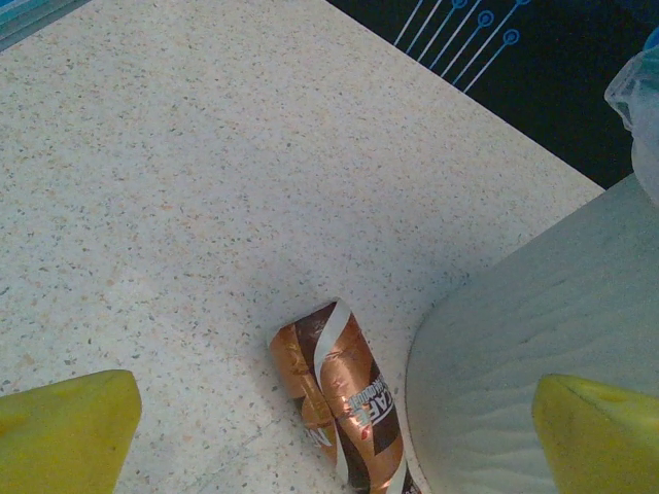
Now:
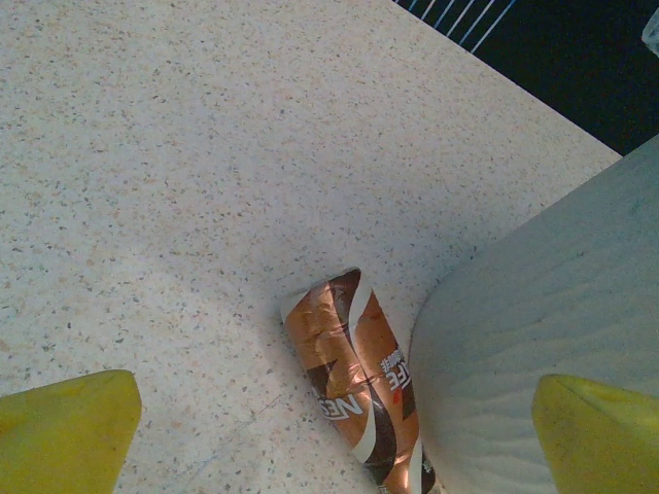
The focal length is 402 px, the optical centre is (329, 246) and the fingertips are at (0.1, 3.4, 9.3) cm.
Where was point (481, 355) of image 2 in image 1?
[473, 373]
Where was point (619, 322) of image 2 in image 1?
[597, 342]
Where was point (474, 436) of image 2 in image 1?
[468, 450]
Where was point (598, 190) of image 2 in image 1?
[576, 224]
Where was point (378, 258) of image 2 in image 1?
[377, 283]
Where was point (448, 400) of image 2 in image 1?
[444, 416]
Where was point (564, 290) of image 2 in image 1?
[548, 314]
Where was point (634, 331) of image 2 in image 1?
[613, 350]
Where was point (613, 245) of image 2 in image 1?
[589, 273]
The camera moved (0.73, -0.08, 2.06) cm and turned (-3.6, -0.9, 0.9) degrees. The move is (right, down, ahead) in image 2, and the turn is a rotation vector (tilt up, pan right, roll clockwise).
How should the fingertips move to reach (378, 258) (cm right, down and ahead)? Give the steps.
In image 1: (377, 283)
Lens distortion: small
Corrected for the turn = (377, 283) rotated by (3.6, 0.9, -0.9) degrees = (384, 257)
Parallax in x = 384 - 378 = 6 px, too small to triangulate
Depth by eye: about 32.3 cm
Right of the camera = (x - centre x) * depth / focal length = (378 - 329) * 32.3 / 402 = 3.9 cm
Down from the camera = (y - centre y) * depth / focal length = (258 - 246) * 32.3 / 402 = 1.0 cm
From the fingertips = (right, down, depth) - fingertips = (3.9, 1.0, 32.3) - (0.1, 3.4, 9.3) = (3.8, -2.4, 23.0) cm
Between the fingers? no
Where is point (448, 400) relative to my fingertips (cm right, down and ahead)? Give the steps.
In image 1: (444, 416)
Lens distortion: small, but the parallax is too slight for a reliable depth
Depth by eye: about 24.8 cm
Right of the camera = (x - centre x) * depth / focal length = (448 - 329) * 24.8 / 402 = 7.3 cm
Down from the camera = (y - centre y) * depth / focal length = (400 - 246) * 24.8 / 402 = 9.5 cm
From the fingertips = (right, down, depth) - fingertips = (7.3, 9.5, 24.8) - (0.1, 3.4, 9.3) = (7.2, 6.1, 15.5) cm
Between the fingers? no
